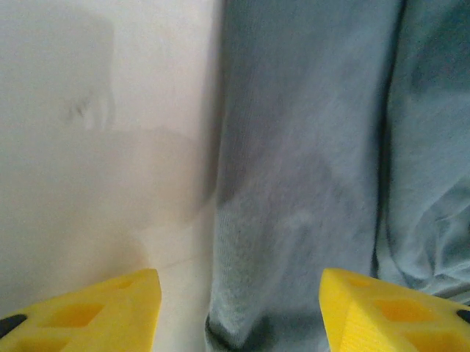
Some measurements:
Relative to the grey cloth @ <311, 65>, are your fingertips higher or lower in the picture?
Lower.
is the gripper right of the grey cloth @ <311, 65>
Nope.
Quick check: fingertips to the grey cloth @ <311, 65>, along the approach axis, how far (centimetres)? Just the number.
3.5
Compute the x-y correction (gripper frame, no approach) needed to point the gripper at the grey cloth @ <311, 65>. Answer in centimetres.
right 2.4, up 6.3
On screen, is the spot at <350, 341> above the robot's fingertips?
Nope.
